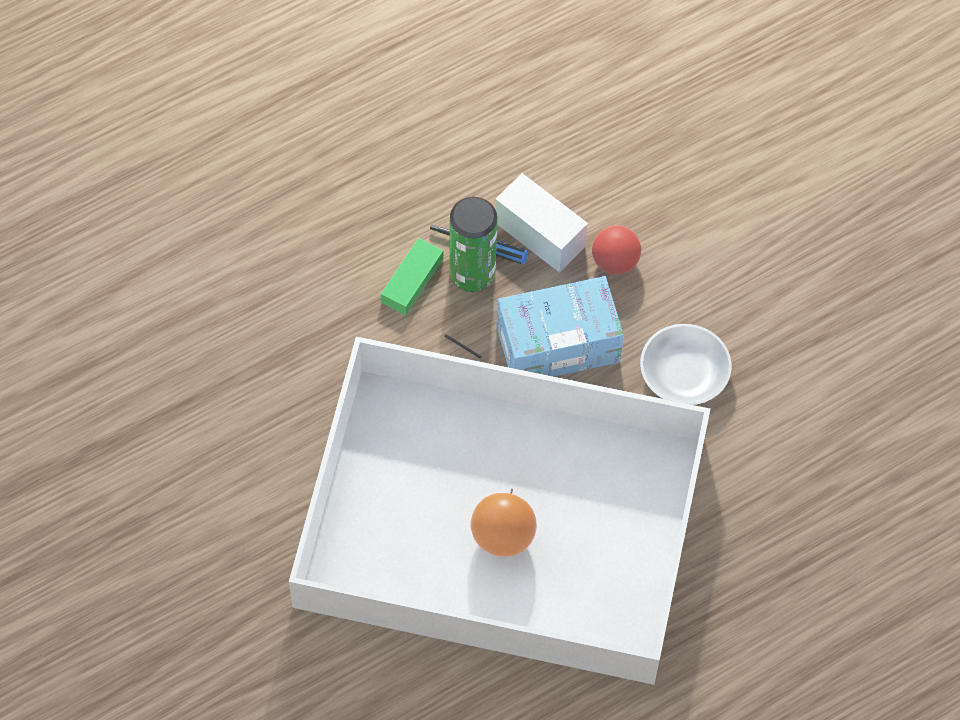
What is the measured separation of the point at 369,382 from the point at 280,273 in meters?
0.177

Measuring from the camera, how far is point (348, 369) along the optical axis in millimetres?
2909

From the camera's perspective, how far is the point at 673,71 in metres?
3.180

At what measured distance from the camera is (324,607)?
2.839 metres

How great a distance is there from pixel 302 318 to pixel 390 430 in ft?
0.578

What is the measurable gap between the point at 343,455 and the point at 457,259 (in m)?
0.257

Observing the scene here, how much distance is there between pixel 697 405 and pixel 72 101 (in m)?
0.835

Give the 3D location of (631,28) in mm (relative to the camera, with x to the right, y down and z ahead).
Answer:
(184, -403, 3207)

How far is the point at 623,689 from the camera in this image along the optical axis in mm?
2823

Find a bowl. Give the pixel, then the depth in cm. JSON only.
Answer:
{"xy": [686, 364], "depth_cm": 299.6}

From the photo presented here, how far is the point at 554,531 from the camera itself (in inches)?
114.25

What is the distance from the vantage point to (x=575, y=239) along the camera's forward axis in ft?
9.913

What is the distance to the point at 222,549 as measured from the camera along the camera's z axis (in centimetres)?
289.1

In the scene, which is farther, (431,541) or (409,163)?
(409,163)

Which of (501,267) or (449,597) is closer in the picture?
(449,597)

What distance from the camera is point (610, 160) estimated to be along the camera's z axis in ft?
10.243

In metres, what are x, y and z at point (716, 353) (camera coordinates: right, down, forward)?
(0.269, -0.007, 2.992)

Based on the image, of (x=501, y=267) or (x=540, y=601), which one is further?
(x=501, y=267)
